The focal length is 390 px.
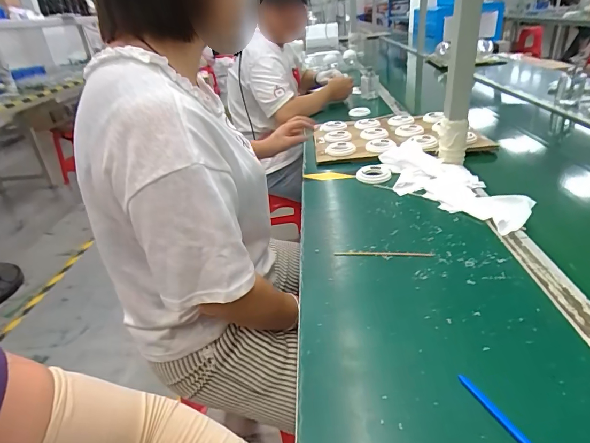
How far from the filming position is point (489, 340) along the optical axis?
42.2 centimetres

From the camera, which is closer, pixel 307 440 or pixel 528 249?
pixel 307 440

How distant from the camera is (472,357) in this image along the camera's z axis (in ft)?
1.33

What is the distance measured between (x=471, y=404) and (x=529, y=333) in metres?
0.13

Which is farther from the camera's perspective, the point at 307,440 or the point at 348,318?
the point at 348,318

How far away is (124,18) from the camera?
0.57m

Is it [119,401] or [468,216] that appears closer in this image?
[119,401]

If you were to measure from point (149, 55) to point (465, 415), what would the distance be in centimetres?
53.0

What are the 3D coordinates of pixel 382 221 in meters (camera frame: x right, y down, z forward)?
(0.156, 0.000, 0.684)

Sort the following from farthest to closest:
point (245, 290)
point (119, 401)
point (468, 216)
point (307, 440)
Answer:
point (468, 216), point (245, 290), point (307, 440), point (119, 401)

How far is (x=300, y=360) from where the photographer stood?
0.42 m

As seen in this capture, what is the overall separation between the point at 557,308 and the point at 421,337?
17.1cm

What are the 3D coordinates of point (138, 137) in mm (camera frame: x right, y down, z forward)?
(-181, -97, 446)

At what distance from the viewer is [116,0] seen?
536 mm

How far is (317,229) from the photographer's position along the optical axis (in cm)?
68.7

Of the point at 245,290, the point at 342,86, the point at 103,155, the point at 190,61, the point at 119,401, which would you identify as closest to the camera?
the point at 119,401

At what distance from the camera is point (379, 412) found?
0.36 m

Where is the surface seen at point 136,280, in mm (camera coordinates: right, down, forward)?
(-239, 89, 581)

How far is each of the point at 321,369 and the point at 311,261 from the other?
0.686 ft

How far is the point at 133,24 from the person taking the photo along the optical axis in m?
0.57

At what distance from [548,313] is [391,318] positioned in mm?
180

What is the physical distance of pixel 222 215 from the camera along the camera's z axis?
0.49 meters

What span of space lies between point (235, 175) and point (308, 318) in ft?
0.71
